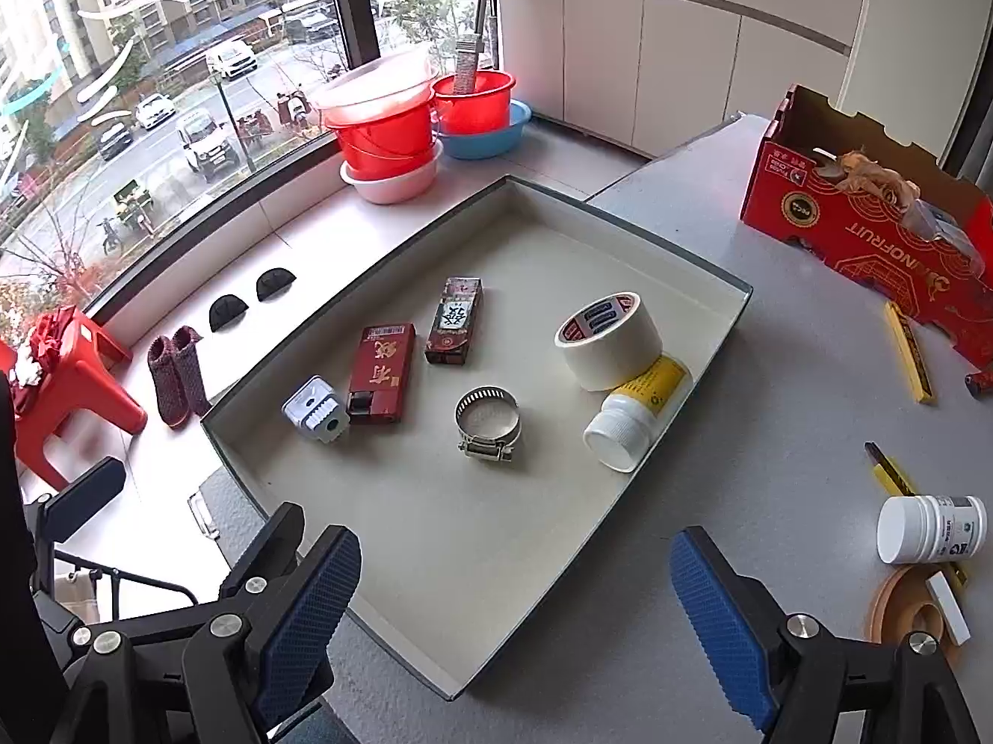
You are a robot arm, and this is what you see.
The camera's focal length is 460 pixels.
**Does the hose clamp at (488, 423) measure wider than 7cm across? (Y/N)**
N

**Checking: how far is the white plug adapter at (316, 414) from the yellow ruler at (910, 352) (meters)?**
0.426m

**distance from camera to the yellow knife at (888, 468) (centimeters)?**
22.1cm

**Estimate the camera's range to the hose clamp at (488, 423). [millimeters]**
253mm

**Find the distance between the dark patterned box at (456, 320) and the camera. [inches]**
11.0in

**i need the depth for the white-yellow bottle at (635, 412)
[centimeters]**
21.8cm

